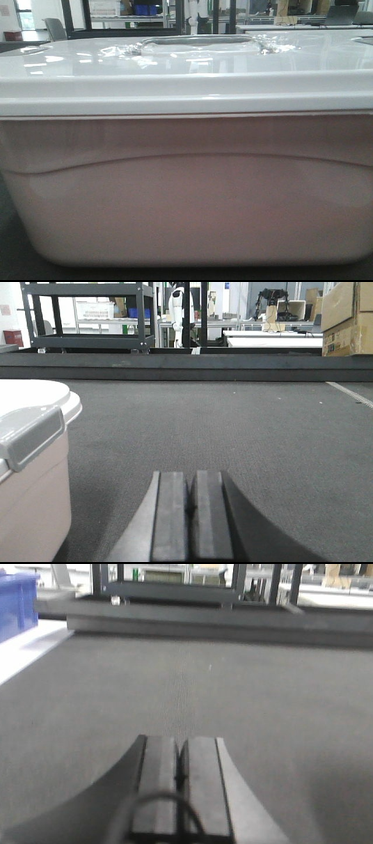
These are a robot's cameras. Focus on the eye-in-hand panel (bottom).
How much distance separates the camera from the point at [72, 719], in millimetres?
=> The camera is 478 mm from the point at [72, 719].
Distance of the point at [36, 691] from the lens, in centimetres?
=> Maybe 57 cm.
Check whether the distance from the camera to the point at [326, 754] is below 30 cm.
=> no
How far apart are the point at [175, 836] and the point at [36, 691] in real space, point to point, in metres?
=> Best guess: 0.56 m.
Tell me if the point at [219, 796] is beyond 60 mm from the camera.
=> yes
